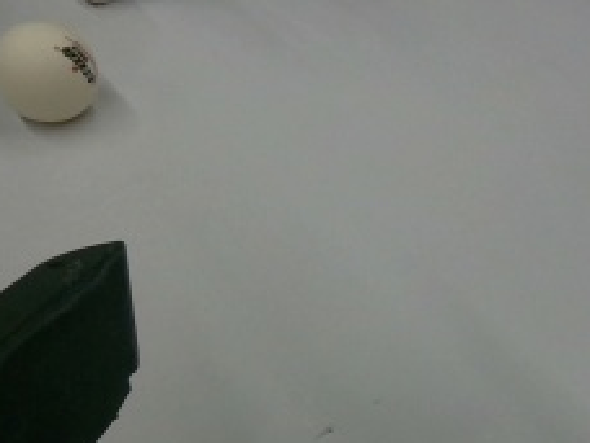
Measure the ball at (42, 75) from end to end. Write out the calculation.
Actual size ≈ 3.7 cm
Endpoints: (11, 107), (77, 41)
Apparent size = sqrt((77 - 11)^2 + (107 - 41)^2) = 93 px
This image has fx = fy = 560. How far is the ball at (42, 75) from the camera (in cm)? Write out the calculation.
Distance from the camera = focal length * actual size / apparent size = 560 * 3.7 / 93 = 22.3 cm
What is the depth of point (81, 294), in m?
0.071
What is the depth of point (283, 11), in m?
0.326
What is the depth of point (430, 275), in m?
0.212
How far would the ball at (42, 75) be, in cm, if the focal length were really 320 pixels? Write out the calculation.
Distance from the camera = focal length * actual size / apparent size = 320 * 3.7 / 93 = 12.7 cm
